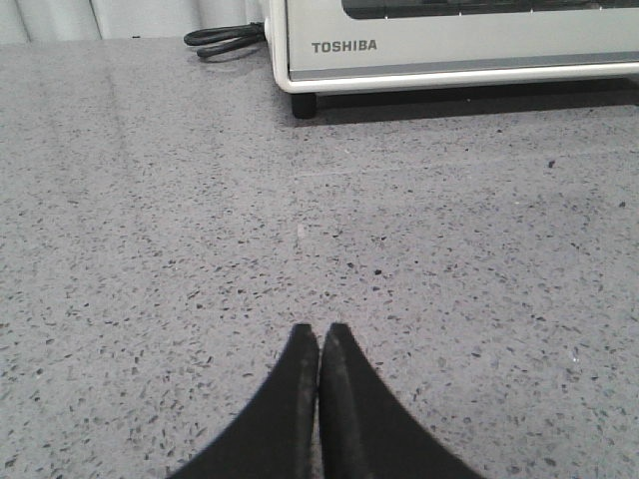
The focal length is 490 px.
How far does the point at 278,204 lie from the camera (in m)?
0.26

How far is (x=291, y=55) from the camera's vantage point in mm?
296

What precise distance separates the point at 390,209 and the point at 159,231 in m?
0.11

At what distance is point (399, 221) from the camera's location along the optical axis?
23.6cm

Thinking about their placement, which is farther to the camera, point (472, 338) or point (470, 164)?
point (470, 164)

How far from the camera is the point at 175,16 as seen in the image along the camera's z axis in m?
0.56

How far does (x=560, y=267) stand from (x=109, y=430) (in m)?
0.18

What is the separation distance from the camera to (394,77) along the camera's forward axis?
0.31 m

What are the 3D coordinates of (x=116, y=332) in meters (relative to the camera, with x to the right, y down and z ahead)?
(-0.077, 0.043, 0.188)

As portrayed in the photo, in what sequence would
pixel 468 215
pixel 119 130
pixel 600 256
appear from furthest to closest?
pixel 119 130 → pixel 468 215 → pixel 600 256

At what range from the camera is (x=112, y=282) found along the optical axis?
21.1 centimetres

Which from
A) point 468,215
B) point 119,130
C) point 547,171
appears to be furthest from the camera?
point 119,130

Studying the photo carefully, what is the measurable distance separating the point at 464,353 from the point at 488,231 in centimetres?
7.3

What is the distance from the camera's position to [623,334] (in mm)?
175

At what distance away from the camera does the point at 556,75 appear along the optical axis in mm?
318

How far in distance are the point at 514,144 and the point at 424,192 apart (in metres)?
0.08

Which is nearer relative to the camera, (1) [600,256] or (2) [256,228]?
(1) [600,256]

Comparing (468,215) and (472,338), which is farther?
(468,215)

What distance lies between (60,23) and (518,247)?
22.59 inches

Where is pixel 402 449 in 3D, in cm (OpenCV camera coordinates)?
(1.1, 3.1, 6.6)

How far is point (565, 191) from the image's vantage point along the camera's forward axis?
0.820ft

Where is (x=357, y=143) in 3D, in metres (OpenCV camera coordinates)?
(0.024, -0.048, 0.307)

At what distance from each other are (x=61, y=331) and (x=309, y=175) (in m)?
0.14
